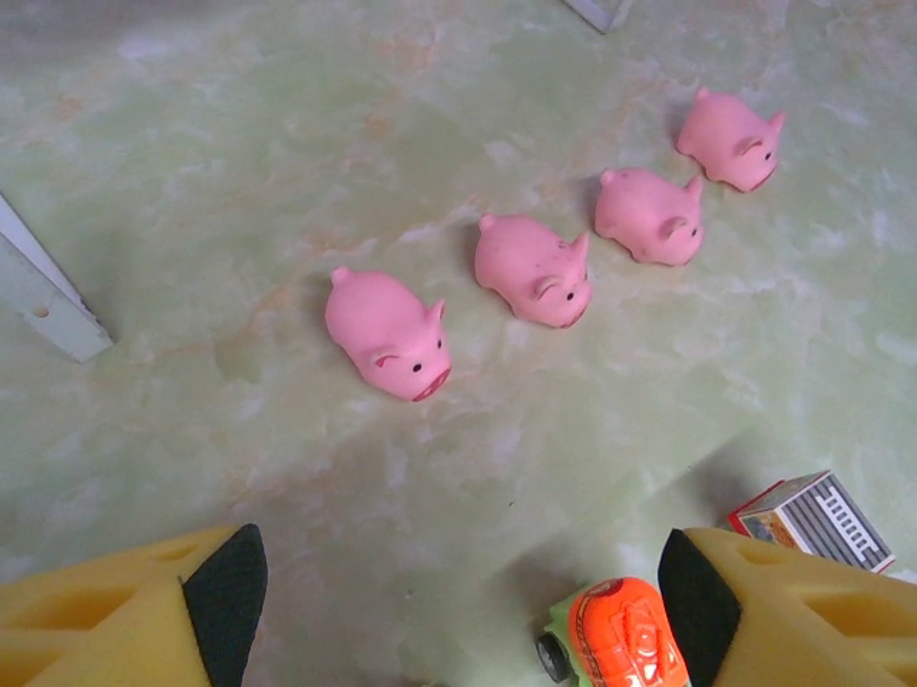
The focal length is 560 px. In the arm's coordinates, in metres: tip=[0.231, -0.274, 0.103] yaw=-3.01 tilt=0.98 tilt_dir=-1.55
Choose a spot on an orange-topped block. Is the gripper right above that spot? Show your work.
Orange-topped block: at (616, 651)
Spot straight below the gripper: (419, 564)
Gap right in the image ≈ 0.047 m
Gap up in the image ≈ -0.022 m
Image right, in the arm's axes = (cos(yaw), sin(yaw)) = (cos(-3.01), sin(-3.01)) = (-0.991, -0.131)
Image up, in the arm's axes = (-sin(yaw), cos(yaw)) = (0.131, -0.991)
Move = gap right · image right + gap up · image up = 0.047 · (-0.991, -0.131) + (-0.022) · (0.131, -0.991) = (-0.049, 0.016) m
Target = tip + move = (0.231, -0.274) + (-0.049, 0.016) = (0.182, -0.258) m
Length of the move = √((-0.049)² + 0.016²) = 0.052 m
Lined up (within 0.02 m)? 0.052 ≥ 0.02, so no
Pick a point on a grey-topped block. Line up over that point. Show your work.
Grey-topped block: at (813, 518)
Spot straight below the gripper: (419, 564)
Gap right in the image ≈ 0.110 m
Gap up in the image ≈ 0.012 m
Image right, in the arm's axes = (cos(yaw), sin(yaw)) = (cos(-3.01), sin(-3.01)) = (-0.991, -0.131)
Image up, in the arm's axes = (-sin(yaw), cos(yaw)) = (0.131, -0.991)
Move = gap right · image right + gap up · image up = 0.110 · (-0.991, -0.131) + 0.012 · (0.131, -0.991) = (-0.107, -0.026) m
Target = tip + move = (0.231, -0.274) + (-0.107, -0.026) = (0.124, -0.300) m
Length of the move = √((-0.107)² + (-0.026)²) = 0.110 m
Lined up to begin with (within 0.02 m)? 0.110 ≥ 0.02, so no
